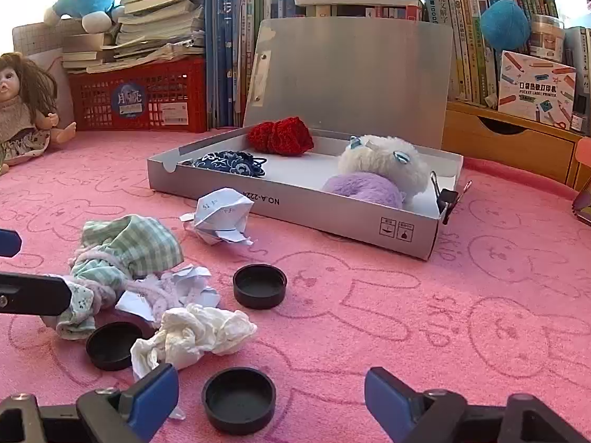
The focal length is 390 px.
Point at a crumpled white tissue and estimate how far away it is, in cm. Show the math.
Location: (194, 338)
Edge pixels: (131, 353), (247, 316)
Apparent span = sqrt((247 - 131)**2 + (353 - 316)**2) = 122 px
True span ~ 6.1 cm
Depth = focal length * true span / apparent span = 390 * 6.1 / 122 = 19.5 cm
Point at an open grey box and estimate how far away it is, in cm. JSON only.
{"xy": [299, 215], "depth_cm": 32.2}
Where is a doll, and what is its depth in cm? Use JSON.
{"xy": [10, 105], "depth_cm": 55.1}
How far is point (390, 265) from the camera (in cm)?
28.1
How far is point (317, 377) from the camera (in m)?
0.192
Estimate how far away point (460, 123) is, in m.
0.490
